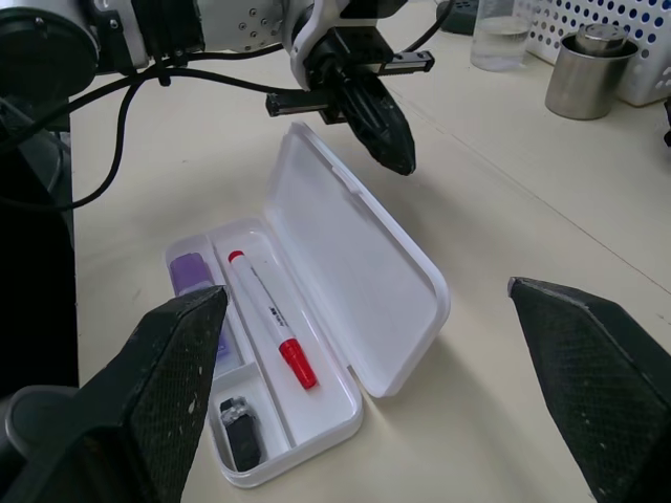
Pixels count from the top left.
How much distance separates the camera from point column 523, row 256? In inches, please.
13.1

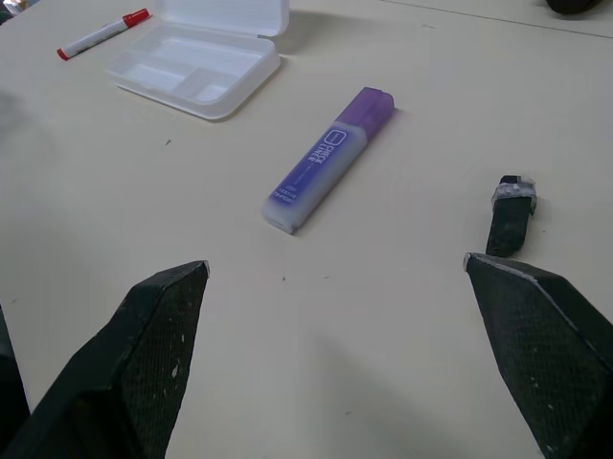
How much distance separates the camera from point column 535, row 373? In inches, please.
2.8

